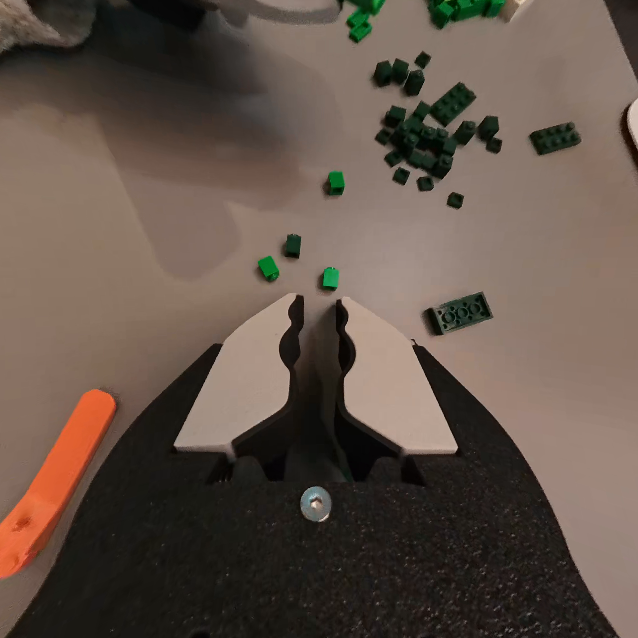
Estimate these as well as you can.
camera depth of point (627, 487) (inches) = 5.8
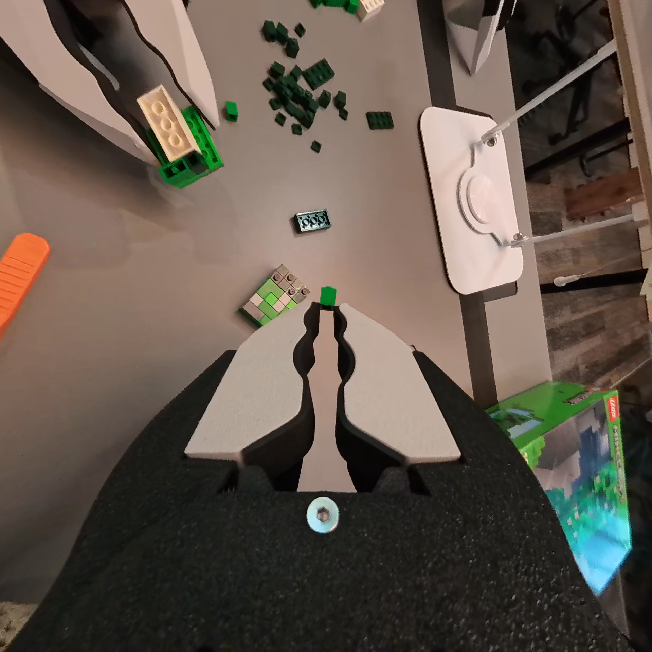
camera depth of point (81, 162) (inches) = 6.9
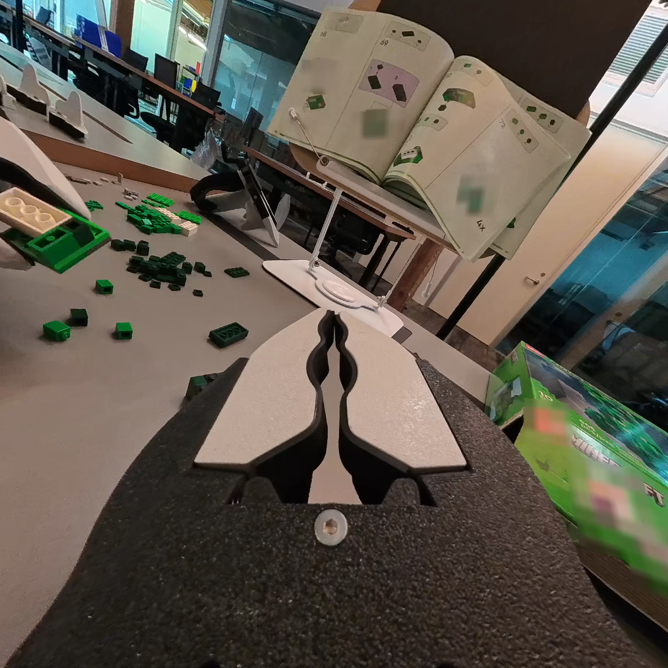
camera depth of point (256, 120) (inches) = 126.6
